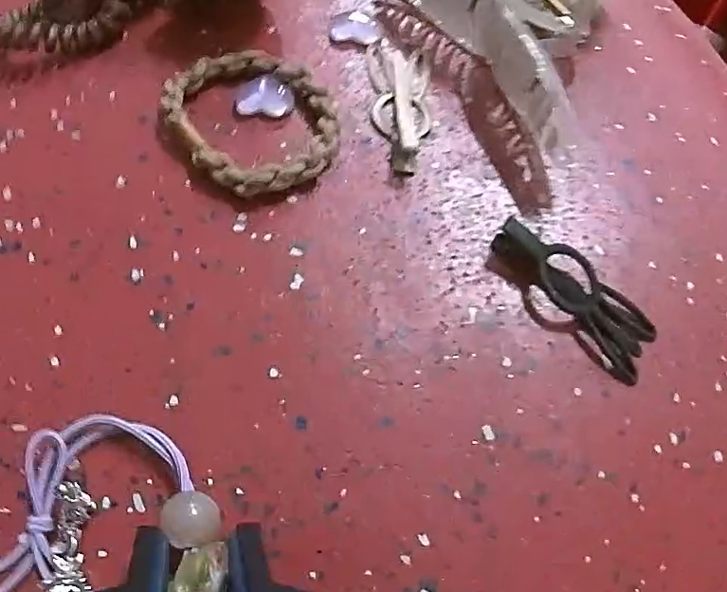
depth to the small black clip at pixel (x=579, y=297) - 0.155 metres
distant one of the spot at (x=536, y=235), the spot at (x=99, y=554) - The spot at (x=536, y=235)
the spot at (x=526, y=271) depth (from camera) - 0.162 metres
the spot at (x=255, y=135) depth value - 0.174 metres
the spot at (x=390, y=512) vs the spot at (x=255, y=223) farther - The spot at (x=255, y=223)
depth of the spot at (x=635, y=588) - 0.129 metres
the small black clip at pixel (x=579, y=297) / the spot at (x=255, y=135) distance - 0.105 metres
